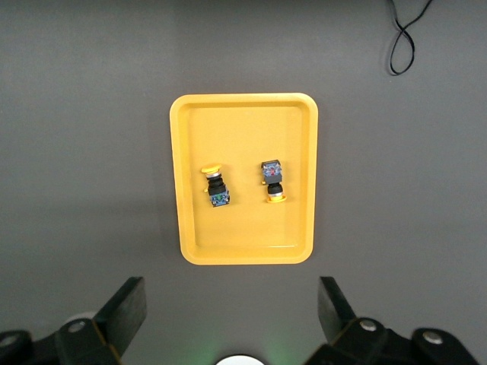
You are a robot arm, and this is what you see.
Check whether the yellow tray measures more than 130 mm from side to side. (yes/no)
Yes
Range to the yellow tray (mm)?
About 560 mm
